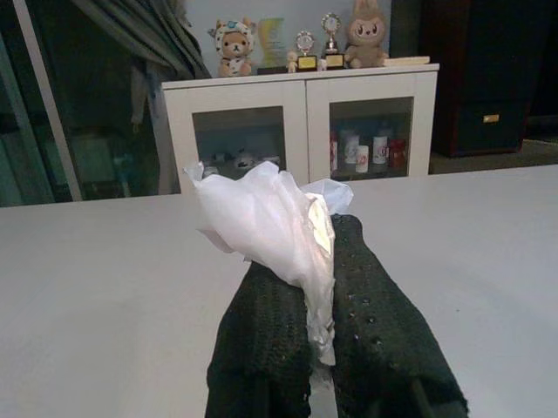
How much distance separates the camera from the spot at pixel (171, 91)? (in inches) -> 34.1 in
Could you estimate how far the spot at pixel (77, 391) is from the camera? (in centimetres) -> 23.5 cm
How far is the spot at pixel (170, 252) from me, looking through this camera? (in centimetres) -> 41.5 cm
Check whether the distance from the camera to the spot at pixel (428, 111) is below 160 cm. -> yes
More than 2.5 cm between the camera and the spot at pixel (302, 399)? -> yes
